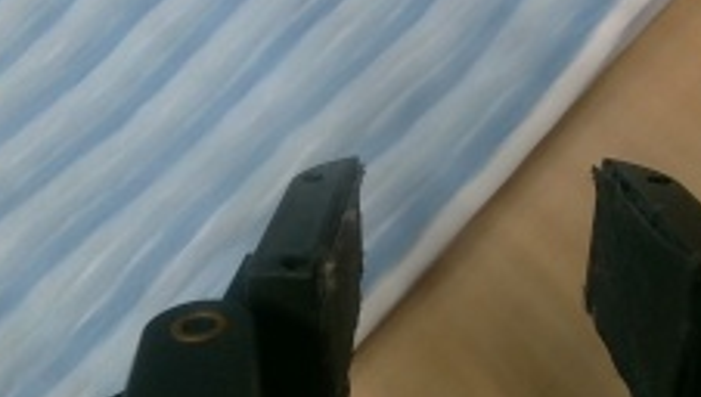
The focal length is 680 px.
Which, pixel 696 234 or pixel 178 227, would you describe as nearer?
pixel 696 234

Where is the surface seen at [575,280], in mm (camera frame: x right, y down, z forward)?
(51, 18, 148)

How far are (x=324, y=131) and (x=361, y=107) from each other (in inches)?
0.44

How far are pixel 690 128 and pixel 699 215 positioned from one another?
0.09 m

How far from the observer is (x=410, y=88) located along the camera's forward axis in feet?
0.55

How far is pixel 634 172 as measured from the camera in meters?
0.09

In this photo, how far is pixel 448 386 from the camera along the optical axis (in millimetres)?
145

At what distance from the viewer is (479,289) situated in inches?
5.94

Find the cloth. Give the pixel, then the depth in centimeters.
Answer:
[66, 48], 19.0 centimeters

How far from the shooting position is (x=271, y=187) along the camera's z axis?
167 millimetres

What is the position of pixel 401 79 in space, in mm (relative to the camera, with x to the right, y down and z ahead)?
(13, -30, 170)

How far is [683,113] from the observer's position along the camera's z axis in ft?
0.51

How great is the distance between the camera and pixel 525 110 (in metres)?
0.16

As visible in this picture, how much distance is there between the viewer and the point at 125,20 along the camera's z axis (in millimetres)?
190

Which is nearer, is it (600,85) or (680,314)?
(680,314)

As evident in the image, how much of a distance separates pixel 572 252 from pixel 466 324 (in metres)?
0.03

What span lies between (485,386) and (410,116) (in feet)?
0.22

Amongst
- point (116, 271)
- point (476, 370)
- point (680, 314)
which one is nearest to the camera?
point (680, 314)
